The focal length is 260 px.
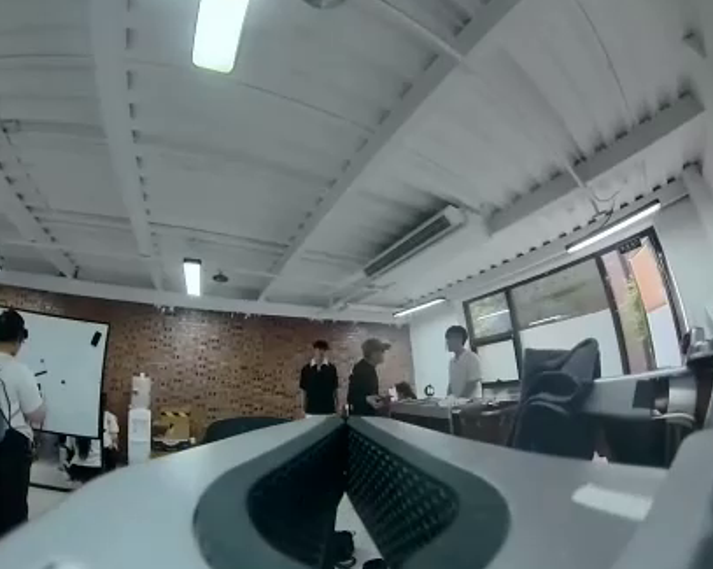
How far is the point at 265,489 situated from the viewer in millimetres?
58

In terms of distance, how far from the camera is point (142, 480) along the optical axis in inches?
1.86

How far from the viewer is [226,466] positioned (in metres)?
0.061

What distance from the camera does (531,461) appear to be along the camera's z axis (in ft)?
0.216

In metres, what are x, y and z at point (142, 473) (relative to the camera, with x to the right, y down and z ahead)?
(-0.059, 0.054, 0.050)

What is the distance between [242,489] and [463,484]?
0.191 ft

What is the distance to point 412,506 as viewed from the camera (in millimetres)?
66

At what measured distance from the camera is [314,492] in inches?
3.04

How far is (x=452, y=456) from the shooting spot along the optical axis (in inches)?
2.88

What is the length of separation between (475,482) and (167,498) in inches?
3.18

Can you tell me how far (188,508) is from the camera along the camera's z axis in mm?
43

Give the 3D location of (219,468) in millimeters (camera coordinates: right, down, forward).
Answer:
(-38, 53, 60)

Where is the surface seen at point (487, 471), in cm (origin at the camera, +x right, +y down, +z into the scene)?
(3.9, 5.3, 6.4)

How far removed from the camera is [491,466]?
2.60 inches
